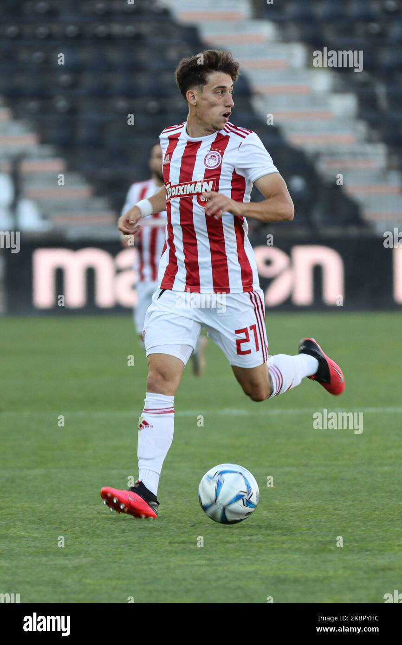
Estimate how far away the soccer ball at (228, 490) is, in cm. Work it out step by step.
Edges: (197, 494), (259, 494)
Real size ~ 23.1 cm
Apparent size = 259 - 197 = 62 px
Focal length ~ 2090 px
Depth = focal length * real size / apparent size = 2090 * 23.1 / 62 = 778.7 cm
